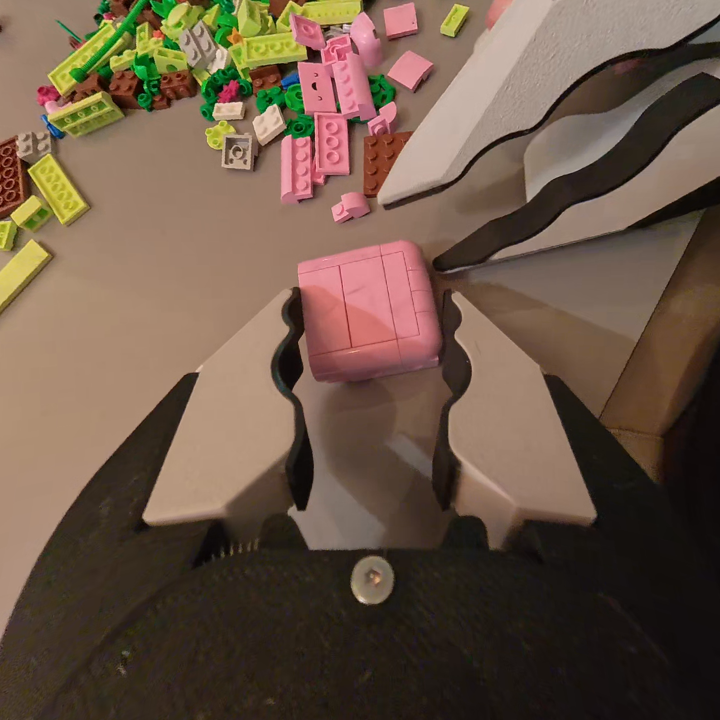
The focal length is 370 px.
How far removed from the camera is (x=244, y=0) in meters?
0.177

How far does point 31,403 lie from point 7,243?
0.089 m

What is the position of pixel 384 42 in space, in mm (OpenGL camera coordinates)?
(13, 169, -180)

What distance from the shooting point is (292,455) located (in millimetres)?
74

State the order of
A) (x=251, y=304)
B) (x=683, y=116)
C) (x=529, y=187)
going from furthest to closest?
(x=251, y=304) > (x=529, y=187) > (x=683, y=116)

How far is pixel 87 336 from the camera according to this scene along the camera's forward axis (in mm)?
184

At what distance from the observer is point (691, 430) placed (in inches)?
6.98

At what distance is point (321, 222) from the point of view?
16.9 centimetres

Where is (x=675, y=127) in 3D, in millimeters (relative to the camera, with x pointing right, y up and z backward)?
(87, 64, -91)

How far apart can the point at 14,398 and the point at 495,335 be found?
0.221 meters

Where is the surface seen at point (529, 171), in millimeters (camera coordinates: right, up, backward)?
(68, 76, -137)

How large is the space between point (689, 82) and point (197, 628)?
0.165m

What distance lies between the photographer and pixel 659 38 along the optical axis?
0.075 metres

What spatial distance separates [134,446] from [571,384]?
0.139 m

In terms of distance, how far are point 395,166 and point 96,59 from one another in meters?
0.207

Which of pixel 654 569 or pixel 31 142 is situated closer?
pixel 654 569

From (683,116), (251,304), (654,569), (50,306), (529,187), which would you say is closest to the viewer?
(654,569)

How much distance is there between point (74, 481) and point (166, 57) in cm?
21.6

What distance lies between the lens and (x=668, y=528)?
60 mm

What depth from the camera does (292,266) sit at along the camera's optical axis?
168 millimetres

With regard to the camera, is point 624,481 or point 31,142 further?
point 31,142

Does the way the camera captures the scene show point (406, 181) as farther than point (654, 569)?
Yes

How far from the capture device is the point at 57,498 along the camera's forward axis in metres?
0.172
